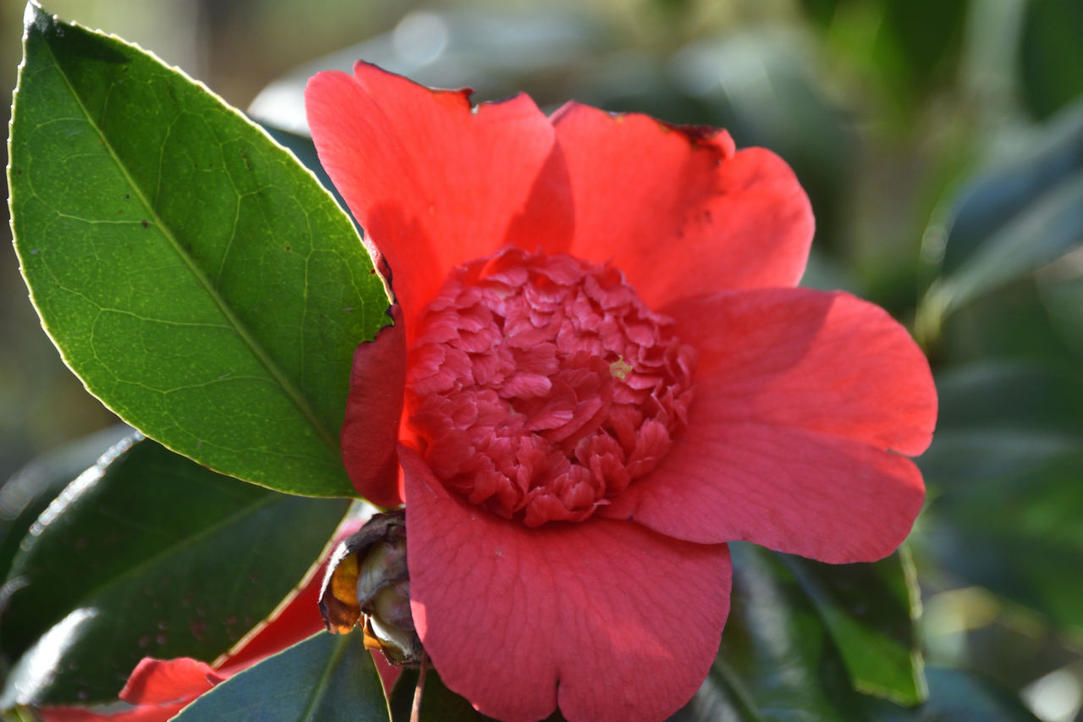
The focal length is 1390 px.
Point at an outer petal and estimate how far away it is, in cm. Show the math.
Location: (559, 609)
Edges: (413, 570), (715, 651)
Size in pixels = √((715 - 413)² + (651 - 570)²) = 313 px
True size ≈ 4.2 cm
Depth = focal length × true size / size in pixels = 1390 × 4.2 / 313 = 18.7 cm
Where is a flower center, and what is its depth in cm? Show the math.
Location: (545, 385)
Edges: (410, 366), (688, 406)
Size in pixels = √((688 - 410)² + (406 - 366)²) = 281 px
True size ≈ 4.2 cm
Depth = focal length × true size / size in pixels = 1390 × 4.2 / 281 = 20.8 cm
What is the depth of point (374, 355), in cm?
18.4
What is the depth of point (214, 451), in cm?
20.1
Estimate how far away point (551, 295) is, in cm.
21.3
